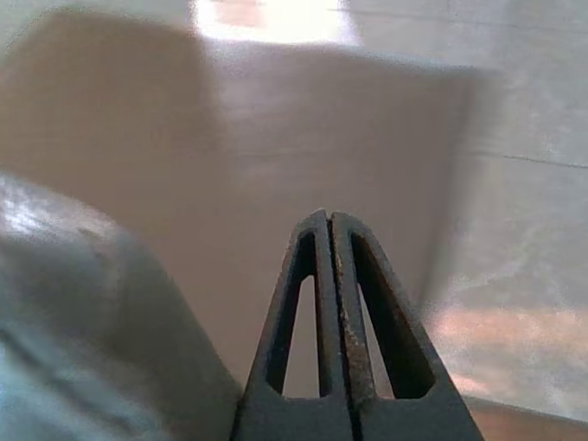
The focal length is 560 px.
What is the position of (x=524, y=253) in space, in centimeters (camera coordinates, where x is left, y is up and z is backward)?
(-44.2, -6.5, -106.9)

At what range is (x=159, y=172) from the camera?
0.351 meters

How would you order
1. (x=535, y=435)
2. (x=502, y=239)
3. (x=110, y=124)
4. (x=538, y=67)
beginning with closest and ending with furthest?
1. (x=110, y=124)
2. (x=535, y=435)
3. (x=502, y=239)
4. (x=538, y=67)

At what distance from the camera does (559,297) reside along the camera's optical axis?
1.000m

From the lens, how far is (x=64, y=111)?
1.285ft

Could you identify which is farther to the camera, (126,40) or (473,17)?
(473,17)

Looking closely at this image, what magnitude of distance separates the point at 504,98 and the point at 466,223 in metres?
0.460

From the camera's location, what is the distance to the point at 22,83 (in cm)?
41.9

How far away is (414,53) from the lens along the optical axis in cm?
156.2

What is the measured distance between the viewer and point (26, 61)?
44.5cm

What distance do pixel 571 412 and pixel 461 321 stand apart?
0.220 m

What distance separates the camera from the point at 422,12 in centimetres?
171.6

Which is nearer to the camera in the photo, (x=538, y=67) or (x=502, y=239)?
(x=502, y=239)

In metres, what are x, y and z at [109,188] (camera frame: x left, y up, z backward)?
(0.112, 0.019, -0.338)

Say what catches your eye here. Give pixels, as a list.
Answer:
- seat [248, 131]

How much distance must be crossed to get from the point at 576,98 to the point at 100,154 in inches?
53.14

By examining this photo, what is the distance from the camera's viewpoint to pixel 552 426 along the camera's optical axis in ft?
2.764

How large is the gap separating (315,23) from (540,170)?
81.5cm
